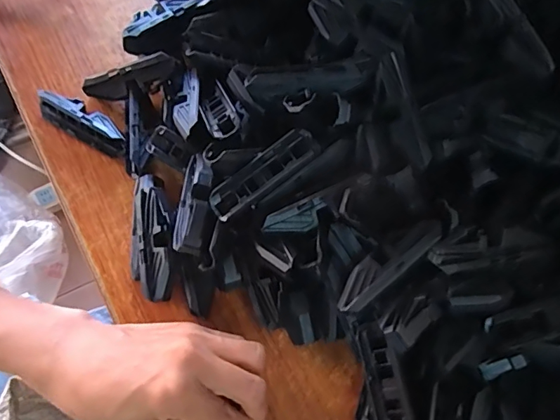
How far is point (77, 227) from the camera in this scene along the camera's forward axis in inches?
12.55

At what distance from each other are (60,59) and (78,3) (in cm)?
6.2

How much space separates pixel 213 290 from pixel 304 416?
10.0 centimetres

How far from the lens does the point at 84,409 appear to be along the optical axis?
0.233m

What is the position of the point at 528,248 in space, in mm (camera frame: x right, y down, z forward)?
(138, 22, 267)

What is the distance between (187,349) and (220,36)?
0.224 m

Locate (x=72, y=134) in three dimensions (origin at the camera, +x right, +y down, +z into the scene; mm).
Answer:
(-153, -56, 340)

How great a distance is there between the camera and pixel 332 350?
12.30 inches

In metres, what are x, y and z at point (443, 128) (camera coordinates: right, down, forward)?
(0.100, -0.050, 0.293)

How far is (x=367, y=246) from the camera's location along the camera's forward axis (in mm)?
284

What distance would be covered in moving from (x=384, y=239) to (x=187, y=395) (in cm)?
13.9

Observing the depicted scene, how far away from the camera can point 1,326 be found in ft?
0.821

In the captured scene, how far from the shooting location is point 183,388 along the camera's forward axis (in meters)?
0.228

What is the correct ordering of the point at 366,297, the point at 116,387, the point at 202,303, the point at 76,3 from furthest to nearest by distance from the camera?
the point at 76,3
the point at 202,303
the point at 366,297
the point at 116,387

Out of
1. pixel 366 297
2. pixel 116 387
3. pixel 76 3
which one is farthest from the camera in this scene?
pixel 76 3

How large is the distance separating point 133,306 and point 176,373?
0.286ft

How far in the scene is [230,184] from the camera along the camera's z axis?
0.286 m

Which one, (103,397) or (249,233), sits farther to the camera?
(249,233)

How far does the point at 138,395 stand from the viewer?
227 millimetres

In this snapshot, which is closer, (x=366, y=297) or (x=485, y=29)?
(x=366, y=297)

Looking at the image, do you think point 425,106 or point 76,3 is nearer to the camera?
point 425,106

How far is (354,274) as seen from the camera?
0.876ft

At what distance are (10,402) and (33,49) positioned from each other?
288mm
